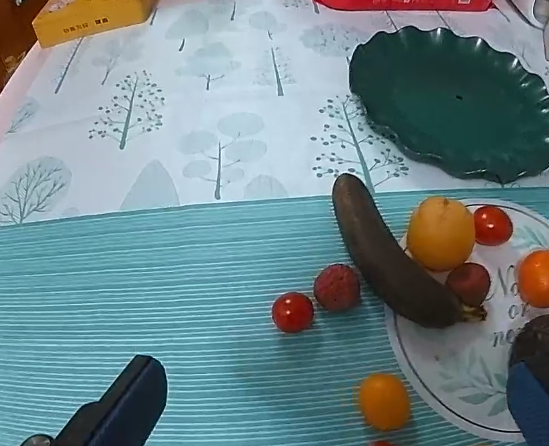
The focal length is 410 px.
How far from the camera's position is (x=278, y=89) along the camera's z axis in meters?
0.415

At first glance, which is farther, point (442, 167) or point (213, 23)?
point (213, 23)

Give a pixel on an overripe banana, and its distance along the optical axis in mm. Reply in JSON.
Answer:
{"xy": [394, 262], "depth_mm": 265}

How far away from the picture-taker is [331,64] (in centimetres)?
43.9

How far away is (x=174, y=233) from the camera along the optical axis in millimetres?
322

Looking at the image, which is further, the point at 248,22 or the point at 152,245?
the point at 248,22

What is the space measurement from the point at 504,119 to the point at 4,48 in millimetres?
1805

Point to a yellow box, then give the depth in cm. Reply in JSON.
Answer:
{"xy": [94, 5], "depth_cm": 48.9}

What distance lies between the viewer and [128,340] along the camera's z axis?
0.275 m

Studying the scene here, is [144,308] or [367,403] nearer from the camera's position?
[367,403]

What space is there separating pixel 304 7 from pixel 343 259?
0.399 metres

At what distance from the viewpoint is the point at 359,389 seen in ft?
0.763

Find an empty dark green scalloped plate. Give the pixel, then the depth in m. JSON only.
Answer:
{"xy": [458, 109], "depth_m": 0.385}

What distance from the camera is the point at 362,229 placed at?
280mm

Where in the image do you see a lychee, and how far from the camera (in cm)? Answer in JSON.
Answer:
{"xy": [336, 287], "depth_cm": 26.4}

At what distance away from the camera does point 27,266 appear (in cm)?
31.3

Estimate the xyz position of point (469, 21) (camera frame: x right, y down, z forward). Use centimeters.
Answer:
(28.2, -31.1, 51.3)

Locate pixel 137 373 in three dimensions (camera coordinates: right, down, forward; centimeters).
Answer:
(-3.8, 3.9, 10.0)

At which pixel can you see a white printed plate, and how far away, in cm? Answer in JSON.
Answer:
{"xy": [474, 393], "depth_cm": 23.9}

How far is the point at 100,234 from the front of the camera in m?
0.326

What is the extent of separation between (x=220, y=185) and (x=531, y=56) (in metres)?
0.469

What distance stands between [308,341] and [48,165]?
31.2 centimetres
